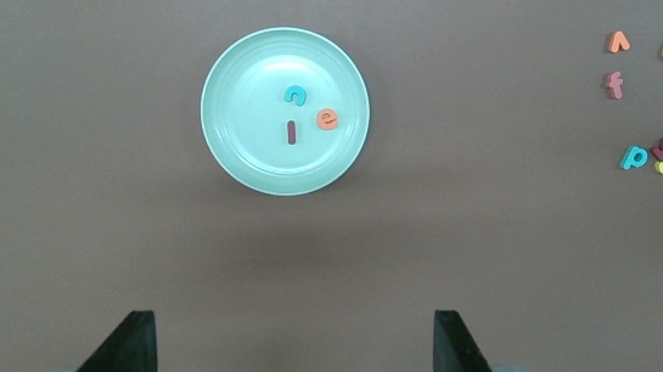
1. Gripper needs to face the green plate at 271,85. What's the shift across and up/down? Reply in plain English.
5.5 centimetres to the left and 9.5 centimetres up to line up with the green plate at 271,85.
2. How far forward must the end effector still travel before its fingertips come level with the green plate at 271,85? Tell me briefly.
Roughly 40.8 centimetres.
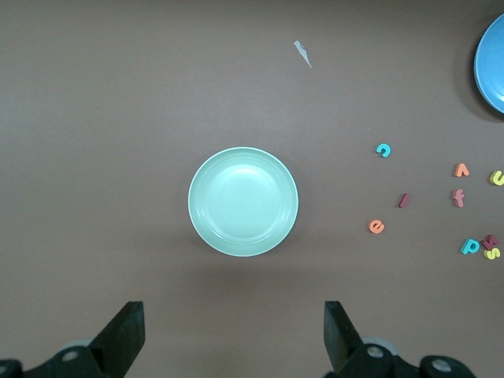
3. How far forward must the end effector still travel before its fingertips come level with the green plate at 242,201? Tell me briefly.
Roughly 40.1 centimetres.
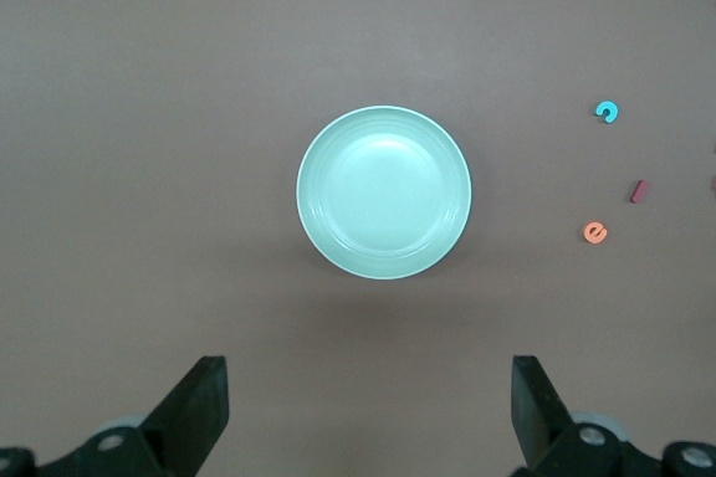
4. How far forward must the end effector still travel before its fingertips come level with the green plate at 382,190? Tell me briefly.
Roughly 39.9 centimetres.
